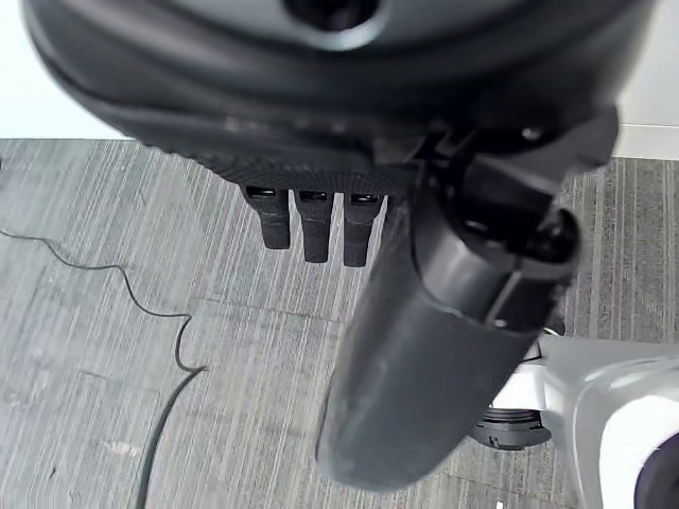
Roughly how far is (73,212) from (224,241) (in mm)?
558

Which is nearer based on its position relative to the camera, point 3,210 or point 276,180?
point 276,180

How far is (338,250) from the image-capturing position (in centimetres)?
76.4

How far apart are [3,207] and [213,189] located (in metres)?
0.832

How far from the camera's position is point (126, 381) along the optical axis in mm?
811

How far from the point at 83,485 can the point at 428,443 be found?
1.074 m

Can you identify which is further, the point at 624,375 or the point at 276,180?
the point at 624,375

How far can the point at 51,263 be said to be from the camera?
0.962 metres

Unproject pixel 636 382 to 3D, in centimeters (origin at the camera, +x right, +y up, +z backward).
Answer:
(13.9, -5.7, -15.8)

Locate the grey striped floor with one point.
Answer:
[128,403]

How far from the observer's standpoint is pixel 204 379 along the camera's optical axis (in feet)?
2.514

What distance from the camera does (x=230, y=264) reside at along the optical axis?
82.0 centimetres

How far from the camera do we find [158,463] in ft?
2.428

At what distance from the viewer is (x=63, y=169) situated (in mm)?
1052

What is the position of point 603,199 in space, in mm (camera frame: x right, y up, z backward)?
(504, 137, -653)

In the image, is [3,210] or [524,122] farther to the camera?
[3,210]

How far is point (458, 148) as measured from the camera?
0.176ft

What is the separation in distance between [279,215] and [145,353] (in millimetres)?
884
